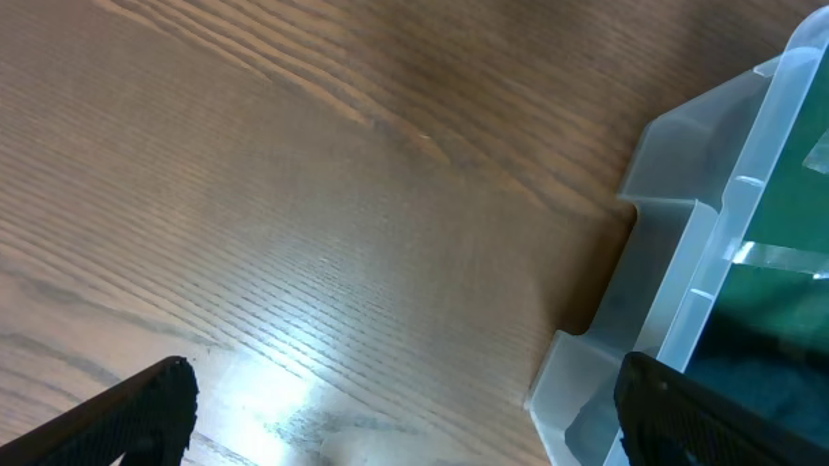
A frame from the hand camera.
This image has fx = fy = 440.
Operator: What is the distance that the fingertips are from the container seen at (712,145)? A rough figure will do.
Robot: 24 centimetres in a straight line.
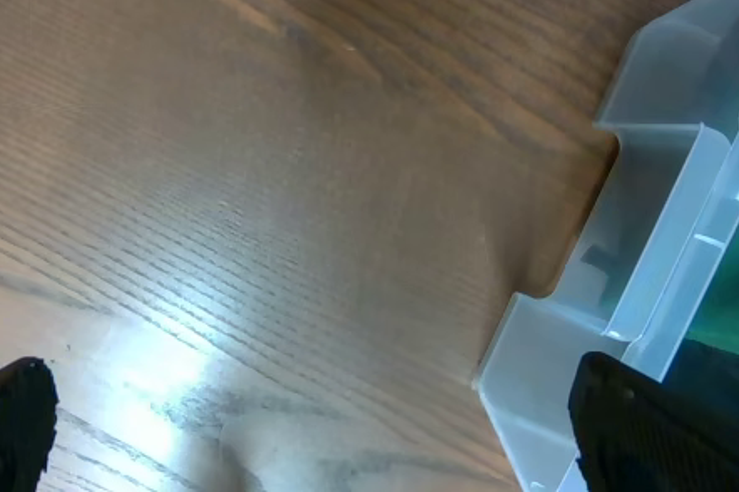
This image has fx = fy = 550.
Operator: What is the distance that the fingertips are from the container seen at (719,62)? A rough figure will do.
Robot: 25 centimetres in a straight line.
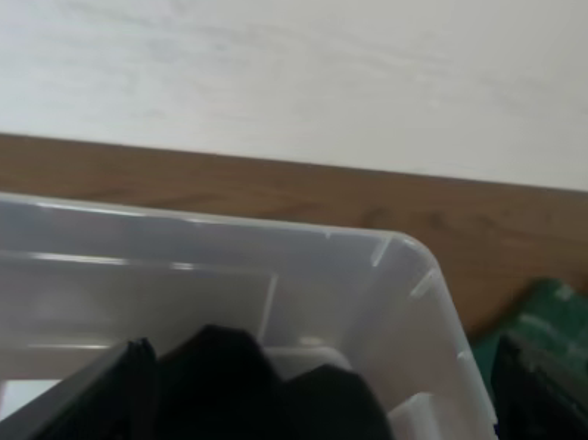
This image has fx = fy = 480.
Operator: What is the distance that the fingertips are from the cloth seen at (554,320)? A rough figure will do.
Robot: 42 centimetres in a straight line.
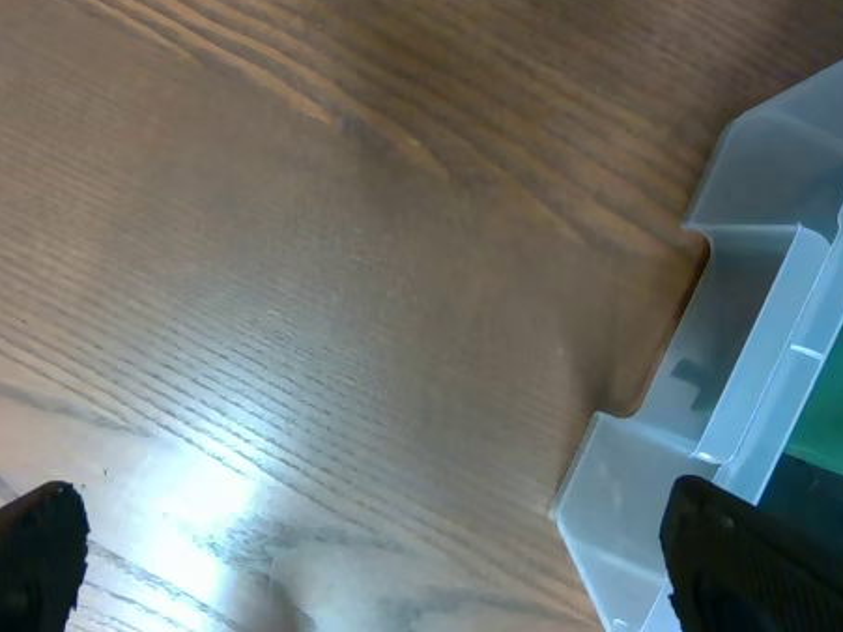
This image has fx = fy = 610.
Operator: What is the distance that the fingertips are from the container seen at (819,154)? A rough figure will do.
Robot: 25 centimetres in a straight line.
